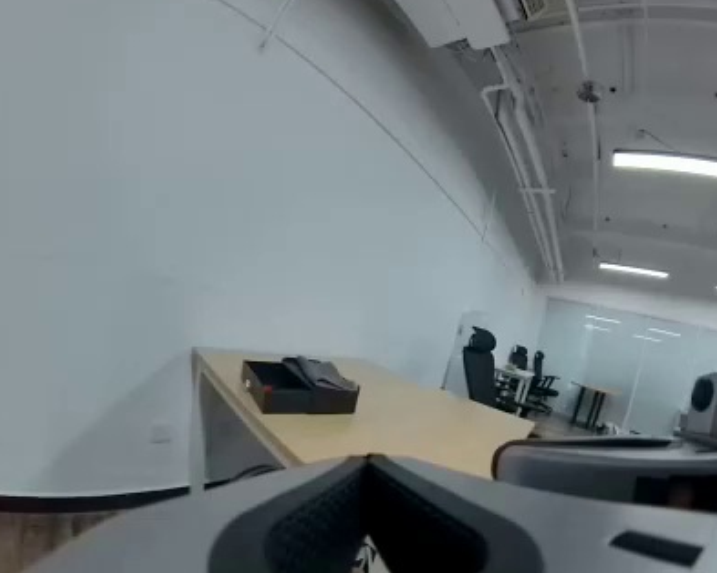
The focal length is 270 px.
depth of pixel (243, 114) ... 0.99 m
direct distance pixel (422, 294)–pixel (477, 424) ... 1.11 m
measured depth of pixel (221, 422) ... 0.97 m
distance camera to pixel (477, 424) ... 0.81 m
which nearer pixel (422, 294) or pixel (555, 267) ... Pixel (422, 294)
